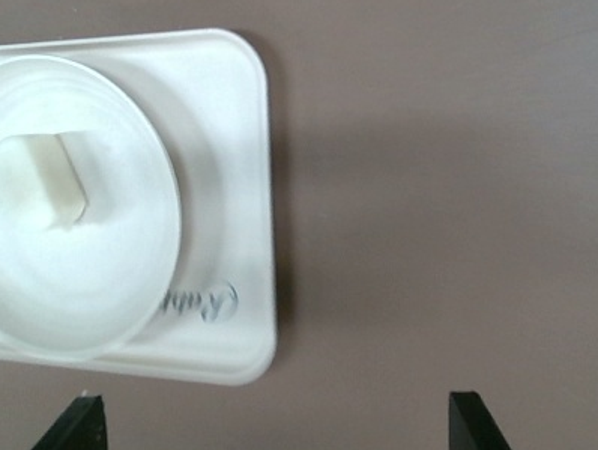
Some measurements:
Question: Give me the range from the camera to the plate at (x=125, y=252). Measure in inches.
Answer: Estimated at 15.5in.

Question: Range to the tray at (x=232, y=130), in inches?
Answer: Close to 14.0in.

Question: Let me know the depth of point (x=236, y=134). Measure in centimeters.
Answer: It's 35.5cm away.

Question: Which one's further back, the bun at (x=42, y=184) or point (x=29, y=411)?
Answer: Point (x=29, y=411) is the farther one.

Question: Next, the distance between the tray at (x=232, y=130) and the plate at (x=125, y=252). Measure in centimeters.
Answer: About 11.3cm, straight-line.

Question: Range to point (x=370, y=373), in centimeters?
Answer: About 36.6cm.

